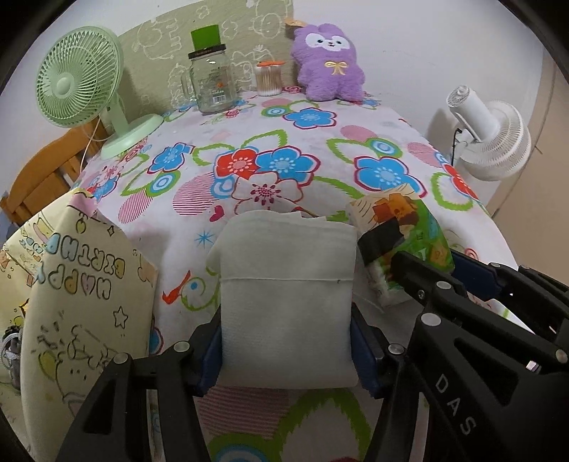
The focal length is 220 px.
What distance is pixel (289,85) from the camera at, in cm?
43.2 cm.
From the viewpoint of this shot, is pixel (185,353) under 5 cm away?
No.
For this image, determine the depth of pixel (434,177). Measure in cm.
20.7 cm.
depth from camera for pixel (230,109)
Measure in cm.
35.8 cm.
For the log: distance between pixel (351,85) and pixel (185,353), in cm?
46.5 cm.
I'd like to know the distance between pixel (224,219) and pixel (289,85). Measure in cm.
45.6 cm.
